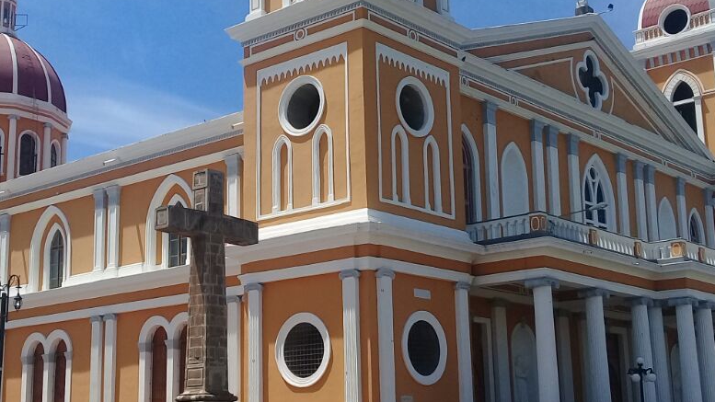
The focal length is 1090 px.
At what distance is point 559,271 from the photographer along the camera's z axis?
1020 inches

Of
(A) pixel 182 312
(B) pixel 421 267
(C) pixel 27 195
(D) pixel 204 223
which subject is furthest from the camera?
(C) pixel 27 195

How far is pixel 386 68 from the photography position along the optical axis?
25.4m

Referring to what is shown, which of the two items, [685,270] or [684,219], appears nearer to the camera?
[685,270]

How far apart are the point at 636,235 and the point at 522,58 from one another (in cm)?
678

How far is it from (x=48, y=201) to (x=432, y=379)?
51.4 feet

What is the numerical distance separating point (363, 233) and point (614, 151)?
12.5 meters

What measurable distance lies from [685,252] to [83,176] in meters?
17.9

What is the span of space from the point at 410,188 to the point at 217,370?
7.87 metres

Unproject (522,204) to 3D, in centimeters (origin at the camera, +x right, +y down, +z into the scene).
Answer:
(449, 10, 2999)

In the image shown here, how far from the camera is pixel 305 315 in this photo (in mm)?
24367

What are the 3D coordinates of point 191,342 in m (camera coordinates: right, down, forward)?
(-2.99, 2.56, 19.65)

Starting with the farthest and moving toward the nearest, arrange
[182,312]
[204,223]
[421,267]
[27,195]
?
[27,195] → [182,312] → [421,267] → [204,223]

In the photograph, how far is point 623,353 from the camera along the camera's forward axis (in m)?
33.1

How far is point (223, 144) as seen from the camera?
29571 mm

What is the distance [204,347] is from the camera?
63.7 feet

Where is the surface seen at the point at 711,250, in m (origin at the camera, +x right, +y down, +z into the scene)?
(10.06, 1.41, 31.41)

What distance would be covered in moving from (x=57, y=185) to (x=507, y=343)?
49.3 ft

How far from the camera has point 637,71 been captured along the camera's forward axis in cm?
3467

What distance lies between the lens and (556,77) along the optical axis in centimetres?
3171

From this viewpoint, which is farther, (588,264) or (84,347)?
(84,347)

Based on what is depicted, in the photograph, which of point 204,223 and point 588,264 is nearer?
point 204,223

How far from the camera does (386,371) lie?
76.7 ft
